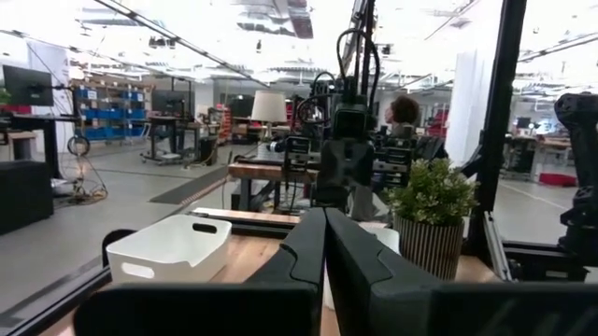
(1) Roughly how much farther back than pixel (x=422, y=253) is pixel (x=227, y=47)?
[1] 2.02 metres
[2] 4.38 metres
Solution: 2
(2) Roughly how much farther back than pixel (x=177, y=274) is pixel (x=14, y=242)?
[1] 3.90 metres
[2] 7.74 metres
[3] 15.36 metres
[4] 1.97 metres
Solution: 4
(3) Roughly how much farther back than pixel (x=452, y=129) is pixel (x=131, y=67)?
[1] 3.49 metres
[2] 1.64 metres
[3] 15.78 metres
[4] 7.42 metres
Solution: 2
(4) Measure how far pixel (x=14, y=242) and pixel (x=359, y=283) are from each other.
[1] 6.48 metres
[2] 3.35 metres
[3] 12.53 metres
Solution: 2
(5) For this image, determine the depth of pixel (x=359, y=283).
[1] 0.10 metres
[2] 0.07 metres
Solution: 2
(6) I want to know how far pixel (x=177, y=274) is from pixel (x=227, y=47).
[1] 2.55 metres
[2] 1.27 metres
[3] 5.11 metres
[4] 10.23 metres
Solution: 3
